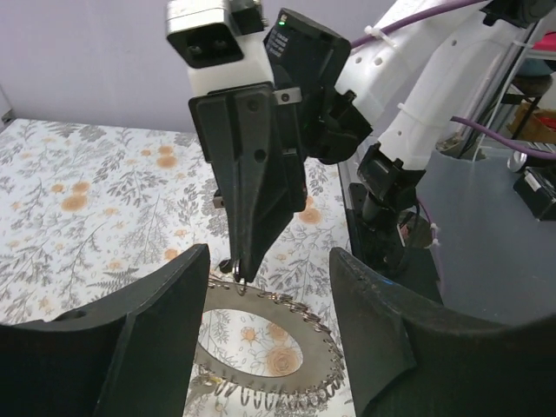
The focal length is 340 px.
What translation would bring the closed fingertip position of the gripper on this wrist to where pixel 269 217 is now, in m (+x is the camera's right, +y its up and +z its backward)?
(0.000, 0.014, -0.093)

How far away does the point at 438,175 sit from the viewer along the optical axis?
71.1cm

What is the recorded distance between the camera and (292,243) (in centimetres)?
54.8

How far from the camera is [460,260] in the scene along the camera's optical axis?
21.71 inches

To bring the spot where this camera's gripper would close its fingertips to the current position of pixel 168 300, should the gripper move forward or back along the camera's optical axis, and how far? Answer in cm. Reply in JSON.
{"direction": "back", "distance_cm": 5.9}

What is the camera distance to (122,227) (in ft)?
1.789

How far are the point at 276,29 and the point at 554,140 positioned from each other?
2593mm

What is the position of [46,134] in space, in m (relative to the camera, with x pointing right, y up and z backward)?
(-0.475, 0.163, -0.712)

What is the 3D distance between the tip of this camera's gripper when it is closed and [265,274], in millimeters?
362

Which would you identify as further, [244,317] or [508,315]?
[508,315]

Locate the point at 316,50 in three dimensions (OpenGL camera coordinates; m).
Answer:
(0.038, 0.134, -0.283)

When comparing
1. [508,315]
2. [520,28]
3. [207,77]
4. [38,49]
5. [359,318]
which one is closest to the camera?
[359,318]

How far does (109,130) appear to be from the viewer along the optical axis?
0.738 metres

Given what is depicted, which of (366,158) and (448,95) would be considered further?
(366,158)

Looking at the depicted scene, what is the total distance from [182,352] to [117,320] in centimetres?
4.3

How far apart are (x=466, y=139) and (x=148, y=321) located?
0.840 metres

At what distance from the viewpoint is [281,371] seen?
405 mm

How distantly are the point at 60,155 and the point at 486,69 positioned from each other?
0.721 m

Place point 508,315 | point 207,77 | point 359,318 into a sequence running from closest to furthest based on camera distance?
point 359,318 < point 207,77 < point 508,315

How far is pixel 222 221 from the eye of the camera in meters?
0.570

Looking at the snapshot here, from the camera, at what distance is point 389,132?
18.48 inches

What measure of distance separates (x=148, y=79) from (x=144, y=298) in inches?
28.70

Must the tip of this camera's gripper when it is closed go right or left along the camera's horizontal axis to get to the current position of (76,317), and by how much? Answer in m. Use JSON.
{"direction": "left", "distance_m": 0.040}

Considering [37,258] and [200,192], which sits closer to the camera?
[37,258]

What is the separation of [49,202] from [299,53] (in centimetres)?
50.6

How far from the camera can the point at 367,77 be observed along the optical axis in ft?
1.101

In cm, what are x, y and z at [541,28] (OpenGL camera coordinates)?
(45.4, 30.8, -56.7)
